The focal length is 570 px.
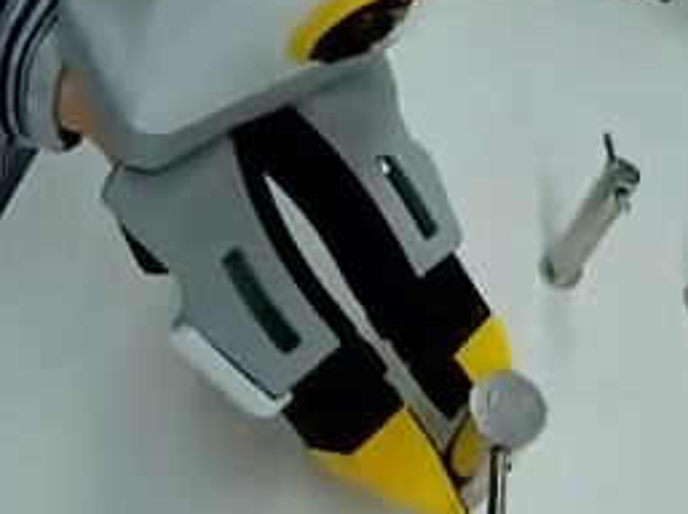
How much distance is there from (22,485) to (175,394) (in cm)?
6.7

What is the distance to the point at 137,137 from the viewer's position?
4.11 inches

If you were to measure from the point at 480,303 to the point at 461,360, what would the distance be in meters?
0.02

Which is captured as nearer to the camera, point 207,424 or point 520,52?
point 207,424

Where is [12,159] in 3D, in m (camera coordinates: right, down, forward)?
(-0.176, -0.054, 0.258)

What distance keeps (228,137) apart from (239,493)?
109 millimetres

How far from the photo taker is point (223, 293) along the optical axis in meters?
0.12

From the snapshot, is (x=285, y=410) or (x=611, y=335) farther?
(x=611, y=335)

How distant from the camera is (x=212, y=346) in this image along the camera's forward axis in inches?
4.79

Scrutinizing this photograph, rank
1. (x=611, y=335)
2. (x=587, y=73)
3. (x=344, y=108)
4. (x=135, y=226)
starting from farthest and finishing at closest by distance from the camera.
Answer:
(x=587, y=73) → (x=611, y=335) → (x=344, y=108) → (x=135, y=226)

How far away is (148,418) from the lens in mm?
181

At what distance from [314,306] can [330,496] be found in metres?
0.07

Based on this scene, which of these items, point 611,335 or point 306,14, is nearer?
point 306,14

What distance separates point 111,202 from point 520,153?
0.21 meters

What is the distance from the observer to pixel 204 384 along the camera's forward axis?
0.19 meters

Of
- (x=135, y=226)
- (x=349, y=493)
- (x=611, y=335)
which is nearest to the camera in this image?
(x=135, y=226)

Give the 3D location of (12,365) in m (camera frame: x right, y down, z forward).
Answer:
(-0.129, 0.036, 0.187)

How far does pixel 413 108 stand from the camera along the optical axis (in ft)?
0.93

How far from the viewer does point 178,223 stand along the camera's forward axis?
0.398ft

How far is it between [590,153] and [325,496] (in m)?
0.22

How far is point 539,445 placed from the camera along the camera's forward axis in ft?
0.60

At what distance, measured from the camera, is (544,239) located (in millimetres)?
239

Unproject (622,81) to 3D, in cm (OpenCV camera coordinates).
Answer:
(17.6, -12.0, 32.8)
